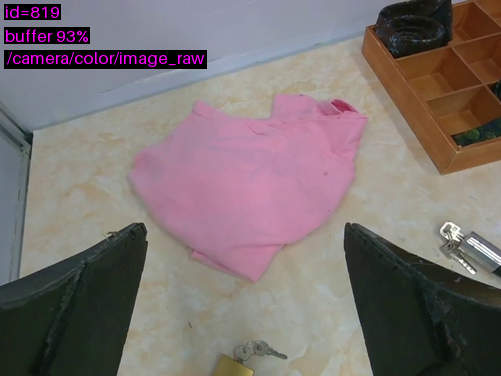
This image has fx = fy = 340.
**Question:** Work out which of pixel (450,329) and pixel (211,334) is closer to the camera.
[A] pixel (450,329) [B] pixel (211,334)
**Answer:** [A] pixel (450,329)

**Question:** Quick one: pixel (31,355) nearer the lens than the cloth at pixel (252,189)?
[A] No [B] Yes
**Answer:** [B] Yes

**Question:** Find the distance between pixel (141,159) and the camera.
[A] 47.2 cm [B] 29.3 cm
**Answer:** [A] 47.2 cm

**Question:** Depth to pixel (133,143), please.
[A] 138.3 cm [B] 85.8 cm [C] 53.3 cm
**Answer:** [C] 53.3 cm

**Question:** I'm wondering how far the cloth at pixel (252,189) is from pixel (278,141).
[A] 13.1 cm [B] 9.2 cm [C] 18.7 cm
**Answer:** [B] 9.2 cm

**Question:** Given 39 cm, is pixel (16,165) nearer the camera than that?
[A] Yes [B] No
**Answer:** [B] No

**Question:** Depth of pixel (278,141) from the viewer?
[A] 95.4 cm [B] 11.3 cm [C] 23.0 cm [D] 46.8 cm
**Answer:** [D] 46.8 cm

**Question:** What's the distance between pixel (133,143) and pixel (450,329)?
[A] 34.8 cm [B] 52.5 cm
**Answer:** [B] 52.5 cm

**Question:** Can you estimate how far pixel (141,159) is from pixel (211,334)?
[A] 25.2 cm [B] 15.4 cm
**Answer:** [A] 25.2 cm

